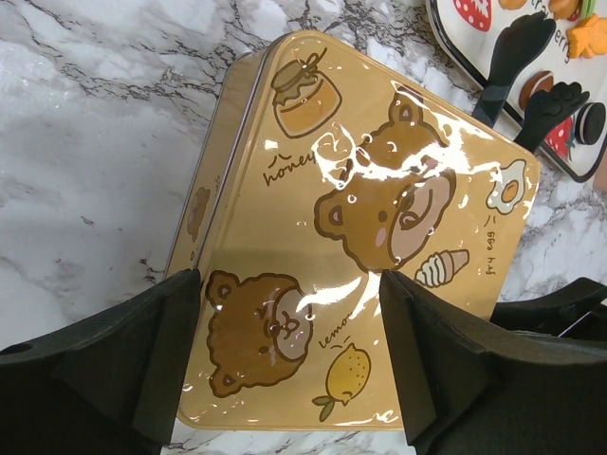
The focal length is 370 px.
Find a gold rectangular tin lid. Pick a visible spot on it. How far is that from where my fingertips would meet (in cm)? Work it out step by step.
Where the fingertips would meet: at (289, 279), depth ≈ 14.9 cm
Gold rectangular tin lid: at (365, 177), depth ≈ 17.2 cm
Ahead = object depth - fingertip depth = 17.2 - 14.9 = 2.3 cm
Right of the fingertips ≈ 3.4 cm
Down from the fingertips ≈ -4.4 cm
Total distance = sqrt(ahead^2 + right^2 + down^2) = sqrt(2.3^2 + 3.4^2 + (-4.4)^2) = 6.0 cm
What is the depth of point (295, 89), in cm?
14.7
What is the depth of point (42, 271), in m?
0.170
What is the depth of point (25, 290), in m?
0.168
